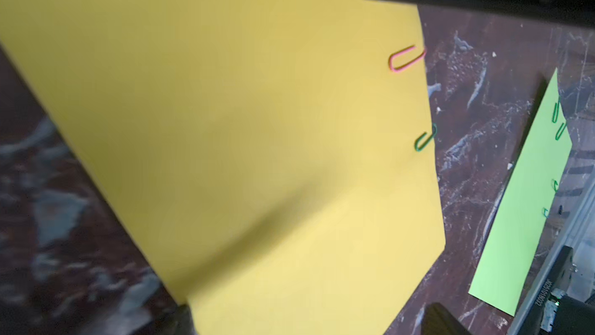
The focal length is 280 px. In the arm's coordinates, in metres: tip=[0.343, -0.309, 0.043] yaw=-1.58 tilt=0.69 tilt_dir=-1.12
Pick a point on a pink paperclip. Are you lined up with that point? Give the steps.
Pink paperclip: at (407, 58)
Where the gripper would land if lowered vertically: (271, 276)
Error right in the image ≈ 0.081 m
Error up in the image ≈ 0.087 m
Image right, in the arm's axes = (cos(yaw), sin(yaw)) = (cos(-1.58), sin(-1.58)) = (-0.009, -1.000)
Image up, in the arm's axes = (-sin(yaw), cos(yaw)) = (1.000, -0.009)
Move = error right × image right + error up × image up = 0.081 × (-0.009, -1.000) + 0.087 × (1.000, -0.009) = (0.086, -0.082) m
New position = tip + move = (0.343, -0.309) + (0.086, -0.082) = (0.429, -0.391) m
Distance to move = √(0.086² + (-0.082)²) = 0.119 m
Lined up (within 0.02 m)? 0.119 ≥ 0.02, so no
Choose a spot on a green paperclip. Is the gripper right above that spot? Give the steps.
Green paperclip: at (425, 138)
Where the gripper would land if lowered vertically: (271, 276)
Error right in the image ≈ 0.104 m
Error up in the image ≈ 0.046 m
Image right, in the arm's axes = (cos(yaw), sin(yaw)) = (cos(-1.58), sin(-1.58)) = (-0.009, -1.000)
Image up, in the arm's axes = (-sin(yaw), cos(yaw)) = (1.000, -0.009)
Move = error right × image right + error up × image up = 0.104 × (-0.009, -1.000) + 0.046 × (1.000, -0.009) = (0.045, -0.104) m
New position = tip + move = (0.343, -0.309) + (0.045, -0.104) = (0.388, -0.413) m
Distance to move = √(0.045² + (-0.104)²) = 0.113 m
Lined up (within 0.02 m)? 0.113 ≥ 0.02, so no
